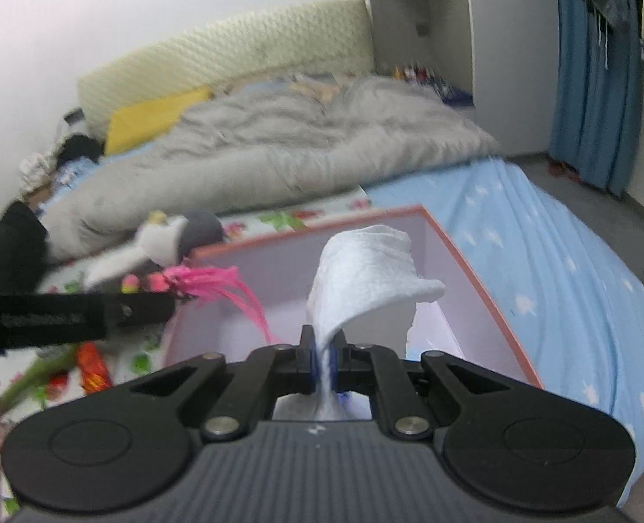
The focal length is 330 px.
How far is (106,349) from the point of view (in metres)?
0.433

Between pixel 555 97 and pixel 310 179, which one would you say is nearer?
pixel 310 179

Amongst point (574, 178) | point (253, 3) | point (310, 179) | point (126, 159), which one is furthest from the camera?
point (574, 178)

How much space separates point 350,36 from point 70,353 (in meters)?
1.919

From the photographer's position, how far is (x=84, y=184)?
0.970m

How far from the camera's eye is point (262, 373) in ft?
0.265

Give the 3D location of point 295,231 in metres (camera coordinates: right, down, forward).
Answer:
(-0.034, -0.038, 0.409)

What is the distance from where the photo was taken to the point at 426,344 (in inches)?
14.64

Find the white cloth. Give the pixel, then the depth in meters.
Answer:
[366,272], 0.141 meters

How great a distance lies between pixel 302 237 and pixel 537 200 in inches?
20.10

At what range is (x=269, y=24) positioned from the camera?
1.433 meters

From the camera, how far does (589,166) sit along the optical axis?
1.439 metres

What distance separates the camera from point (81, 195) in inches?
30.23

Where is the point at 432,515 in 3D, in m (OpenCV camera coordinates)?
(0.016, 0.037, 0.034)

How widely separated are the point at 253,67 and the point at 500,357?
1.842 m

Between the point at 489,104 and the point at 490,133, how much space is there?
18.4 cm

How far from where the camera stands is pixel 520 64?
1.351 m

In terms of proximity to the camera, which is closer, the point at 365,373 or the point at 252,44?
the point at 365,373
